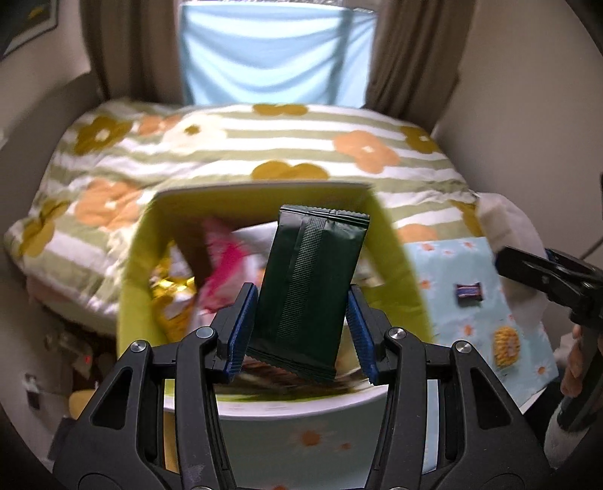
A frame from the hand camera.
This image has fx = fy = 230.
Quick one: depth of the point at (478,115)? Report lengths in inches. 32.0 inches or so.
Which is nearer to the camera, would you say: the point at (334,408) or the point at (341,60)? the point at (334,408)
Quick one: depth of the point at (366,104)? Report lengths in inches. Somewhere near 45.6 inches.
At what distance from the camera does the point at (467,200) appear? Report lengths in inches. I'd say 30.6 inches.
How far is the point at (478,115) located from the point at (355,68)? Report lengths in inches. They're about 29.7 inches apart.
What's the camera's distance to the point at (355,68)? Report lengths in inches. It's about 43.1 inches away.
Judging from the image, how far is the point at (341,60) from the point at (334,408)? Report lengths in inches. Roughly 58.3 inches in a straight line.
